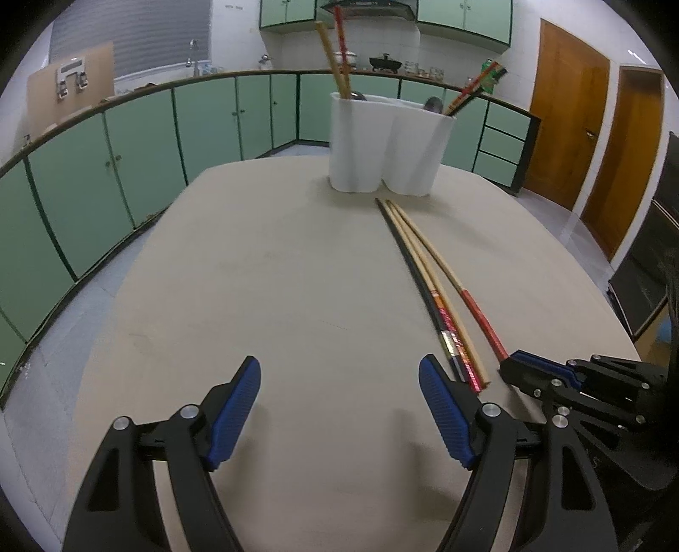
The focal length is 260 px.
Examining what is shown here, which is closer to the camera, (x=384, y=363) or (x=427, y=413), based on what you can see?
(x=427, y=413)

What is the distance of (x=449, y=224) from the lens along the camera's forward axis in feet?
0.93

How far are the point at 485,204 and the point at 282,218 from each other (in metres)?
0.30

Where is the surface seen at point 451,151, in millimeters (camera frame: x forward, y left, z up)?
(1794, -928, 1143)

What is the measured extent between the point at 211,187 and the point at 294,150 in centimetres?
208.0

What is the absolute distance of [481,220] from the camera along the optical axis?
300mm

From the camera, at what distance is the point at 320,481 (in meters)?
0.10

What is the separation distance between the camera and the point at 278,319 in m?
0.17

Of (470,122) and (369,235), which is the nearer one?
(369,235)

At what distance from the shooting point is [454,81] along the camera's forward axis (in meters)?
1.49

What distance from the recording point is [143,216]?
3.531 feet

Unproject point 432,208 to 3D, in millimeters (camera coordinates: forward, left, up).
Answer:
(304, -118, 102)

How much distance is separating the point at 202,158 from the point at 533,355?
1742 millimetres

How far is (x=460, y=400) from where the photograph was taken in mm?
80

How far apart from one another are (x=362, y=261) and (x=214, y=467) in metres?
0.19

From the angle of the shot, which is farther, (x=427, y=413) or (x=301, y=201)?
(x=301, y=201)

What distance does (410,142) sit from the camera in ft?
0.88

